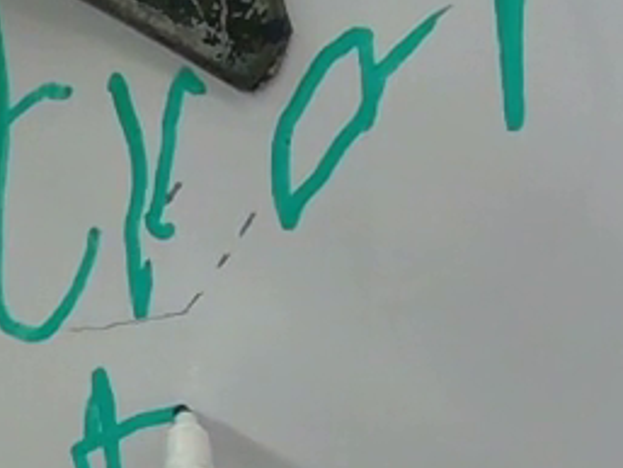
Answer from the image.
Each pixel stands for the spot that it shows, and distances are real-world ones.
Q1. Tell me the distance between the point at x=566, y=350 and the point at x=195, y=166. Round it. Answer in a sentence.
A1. The segment joining the point at x=566, y=350 and the point at x=195, y=166 has a length of 7cm.

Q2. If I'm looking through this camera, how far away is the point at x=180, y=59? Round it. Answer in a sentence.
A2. Judging by eye, the point at x=180, y=59 is 17cm from the camera.

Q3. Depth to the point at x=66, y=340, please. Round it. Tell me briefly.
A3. The point at x=66, y=340 is at a depth of 18cm.

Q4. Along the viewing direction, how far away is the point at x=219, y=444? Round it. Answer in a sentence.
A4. Along the camera's viewing axis, the point at x=219, y=444 is 18cm out.

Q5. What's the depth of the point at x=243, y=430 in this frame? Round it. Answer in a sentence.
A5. The camera's distance to the point at x=243, y=430 comes out to 18cm.

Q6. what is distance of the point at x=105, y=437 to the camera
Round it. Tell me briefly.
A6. The point at x=105, y=437 sits 18cm from the camera.

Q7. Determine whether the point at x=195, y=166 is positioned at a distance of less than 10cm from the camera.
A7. no

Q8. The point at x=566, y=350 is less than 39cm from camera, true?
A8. yes

